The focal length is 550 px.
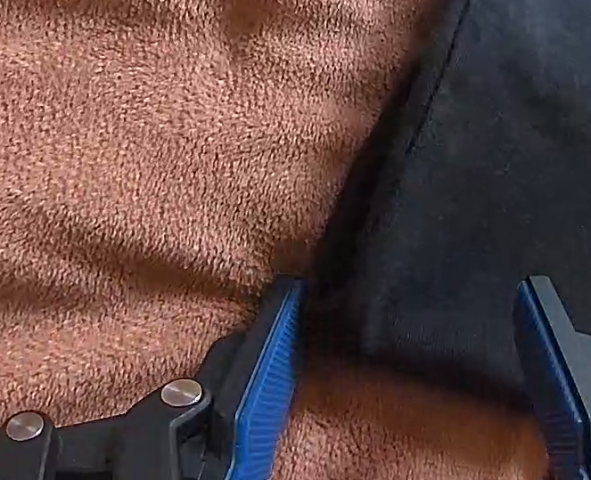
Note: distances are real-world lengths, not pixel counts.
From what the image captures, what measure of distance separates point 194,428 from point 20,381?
0.042 metres

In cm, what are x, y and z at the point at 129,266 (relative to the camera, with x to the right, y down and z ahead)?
(-3.6, 0.7, 11.4)

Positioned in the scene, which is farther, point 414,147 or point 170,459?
point 414,147

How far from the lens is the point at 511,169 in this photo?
14.6 cm

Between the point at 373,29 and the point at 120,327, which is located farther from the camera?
the point at 373,29

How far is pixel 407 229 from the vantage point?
13.2cm

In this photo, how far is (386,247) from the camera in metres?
0.130

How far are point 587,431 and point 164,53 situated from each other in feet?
0.386

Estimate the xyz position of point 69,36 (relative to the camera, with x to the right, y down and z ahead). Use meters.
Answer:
(-0.054, -0.044, 0.114)

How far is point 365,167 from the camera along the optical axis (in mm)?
139

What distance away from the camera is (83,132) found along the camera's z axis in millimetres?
112

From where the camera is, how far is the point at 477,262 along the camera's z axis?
139mm

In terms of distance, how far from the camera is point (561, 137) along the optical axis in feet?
0.500

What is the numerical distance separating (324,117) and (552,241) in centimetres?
7.6

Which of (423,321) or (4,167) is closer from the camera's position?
(4,167)

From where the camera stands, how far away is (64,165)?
0.359 ft

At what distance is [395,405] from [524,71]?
104 millimetres

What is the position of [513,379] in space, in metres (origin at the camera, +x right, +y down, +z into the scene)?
(0.056, 0.039, 0.135)

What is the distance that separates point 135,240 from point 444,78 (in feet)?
0.298

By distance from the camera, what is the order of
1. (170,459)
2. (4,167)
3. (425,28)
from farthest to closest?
(425,28), (4,167), (170,459)

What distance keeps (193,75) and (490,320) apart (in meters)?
0.098

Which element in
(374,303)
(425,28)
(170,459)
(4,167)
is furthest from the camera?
(425,28)

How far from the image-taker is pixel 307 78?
135 mm
